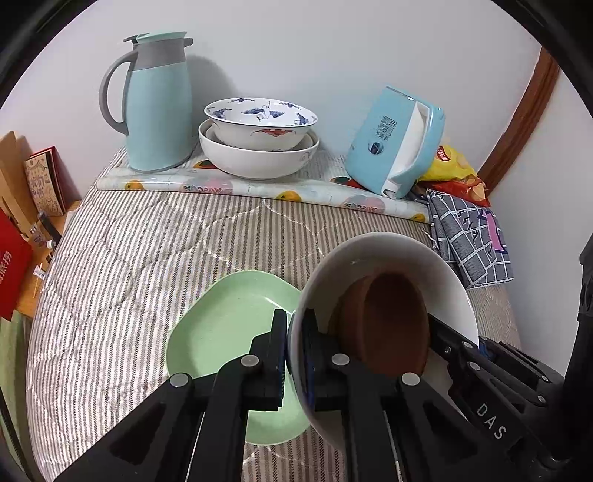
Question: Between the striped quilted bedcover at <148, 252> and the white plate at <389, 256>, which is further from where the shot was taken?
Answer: The striped quilted bedcover.

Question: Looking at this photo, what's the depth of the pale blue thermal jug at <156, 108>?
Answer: 9.3 inches.

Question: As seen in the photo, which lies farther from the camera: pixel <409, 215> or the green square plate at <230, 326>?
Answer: Pixel <409, 215>.

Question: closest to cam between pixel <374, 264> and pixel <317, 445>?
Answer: Pixel <374, 264>.

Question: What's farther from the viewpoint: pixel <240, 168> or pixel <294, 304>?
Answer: Pixel <240, 168>.

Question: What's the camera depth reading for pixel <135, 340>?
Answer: 7.3 inches.

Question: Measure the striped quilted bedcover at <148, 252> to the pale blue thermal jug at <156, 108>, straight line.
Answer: 8.5 inches.

